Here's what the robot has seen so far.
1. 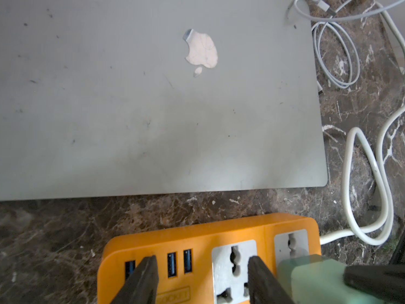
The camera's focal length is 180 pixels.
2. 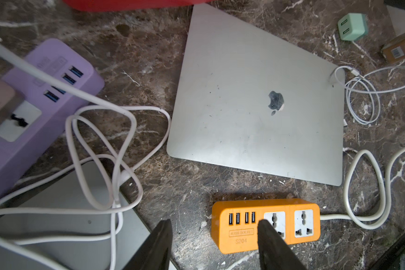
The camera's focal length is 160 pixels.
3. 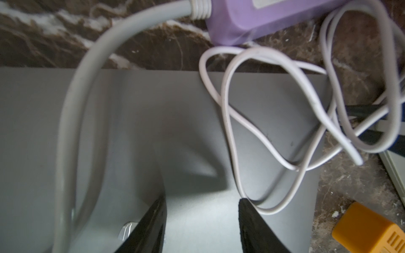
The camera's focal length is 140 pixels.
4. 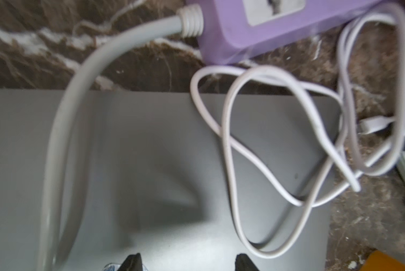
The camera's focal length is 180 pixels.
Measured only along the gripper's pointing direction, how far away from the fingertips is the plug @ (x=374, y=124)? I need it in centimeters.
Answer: 8.2cm
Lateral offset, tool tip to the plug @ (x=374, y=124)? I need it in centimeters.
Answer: right by 15.4cm
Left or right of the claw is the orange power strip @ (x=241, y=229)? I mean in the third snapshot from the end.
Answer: right
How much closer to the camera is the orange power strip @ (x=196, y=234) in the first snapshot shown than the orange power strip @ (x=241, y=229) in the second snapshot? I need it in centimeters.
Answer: 7.7cm
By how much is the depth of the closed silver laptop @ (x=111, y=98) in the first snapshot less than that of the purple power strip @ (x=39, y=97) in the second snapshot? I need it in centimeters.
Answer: 3.0cm
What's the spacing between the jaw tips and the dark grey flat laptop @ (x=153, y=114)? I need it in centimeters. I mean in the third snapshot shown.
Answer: 6.5cm
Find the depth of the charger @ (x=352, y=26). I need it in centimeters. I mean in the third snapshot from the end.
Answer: 31.1cm
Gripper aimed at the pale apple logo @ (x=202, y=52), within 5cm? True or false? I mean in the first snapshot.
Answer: false
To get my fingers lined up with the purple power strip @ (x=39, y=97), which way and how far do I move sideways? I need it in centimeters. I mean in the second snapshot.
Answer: left by 16.1cm
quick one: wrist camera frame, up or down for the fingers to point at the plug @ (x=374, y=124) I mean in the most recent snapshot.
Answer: up
